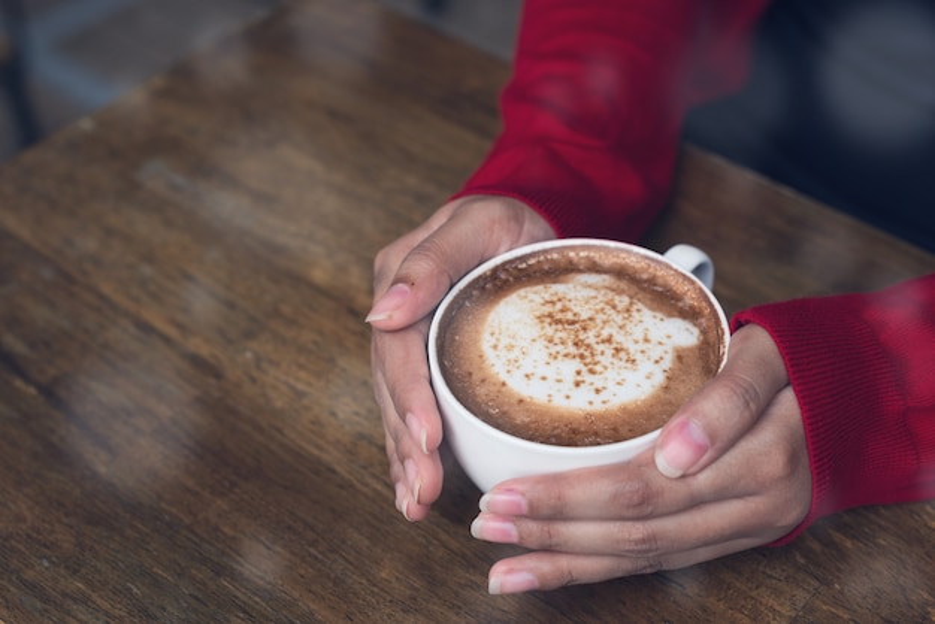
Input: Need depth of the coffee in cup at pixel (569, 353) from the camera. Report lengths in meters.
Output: 0.545 m
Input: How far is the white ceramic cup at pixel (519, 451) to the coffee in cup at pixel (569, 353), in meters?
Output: 0.048 m
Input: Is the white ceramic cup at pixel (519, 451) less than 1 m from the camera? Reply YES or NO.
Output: YES
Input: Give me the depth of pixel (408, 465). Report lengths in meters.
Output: 0.562 m
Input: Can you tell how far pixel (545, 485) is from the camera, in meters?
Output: 0.525 m
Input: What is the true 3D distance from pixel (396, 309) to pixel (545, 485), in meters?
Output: 0.095 m
